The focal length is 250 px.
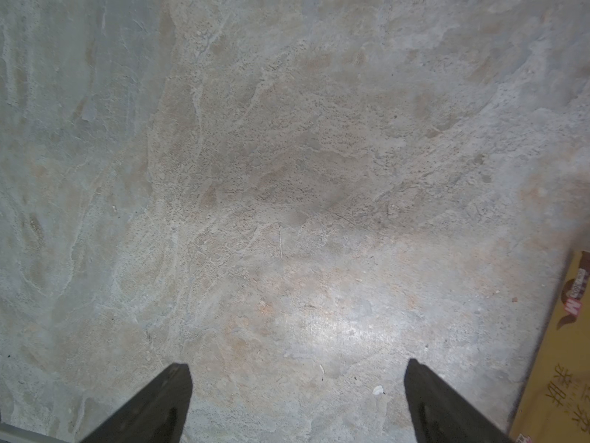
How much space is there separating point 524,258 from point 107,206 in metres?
0.326

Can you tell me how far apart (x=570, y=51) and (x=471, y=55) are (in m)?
0.052

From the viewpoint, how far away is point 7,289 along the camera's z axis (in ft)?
0.848

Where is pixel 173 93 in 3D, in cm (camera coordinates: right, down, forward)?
(-9.5, -9.4, 20.0)

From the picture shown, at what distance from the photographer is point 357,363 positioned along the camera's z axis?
7.48 inches

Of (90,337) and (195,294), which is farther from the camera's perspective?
(90,337)

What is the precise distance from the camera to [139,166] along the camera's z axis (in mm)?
212

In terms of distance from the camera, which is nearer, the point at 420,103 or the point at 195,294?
the point at 420,103

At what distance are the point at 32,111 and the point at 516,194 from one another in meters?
0.391

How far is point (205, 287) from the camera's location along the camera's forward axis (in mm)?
211

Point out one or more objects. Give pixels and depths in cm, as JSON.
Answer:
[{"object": "bare floor", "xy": [299, 191], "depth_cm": 18.6}]

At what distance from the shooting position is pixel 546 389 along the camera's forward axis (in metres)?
0.150

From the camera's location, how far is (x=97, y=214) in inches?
8.91

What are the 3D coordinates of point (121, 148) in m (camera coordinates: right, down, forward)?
(-0.145, -0.057, 0.214)

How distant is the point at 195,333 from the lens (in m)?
0.217

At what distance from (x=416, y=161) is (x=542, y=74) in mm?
82

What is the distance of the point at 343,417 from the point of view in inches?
7.75

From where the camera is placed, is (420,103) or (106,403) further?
(106,403)
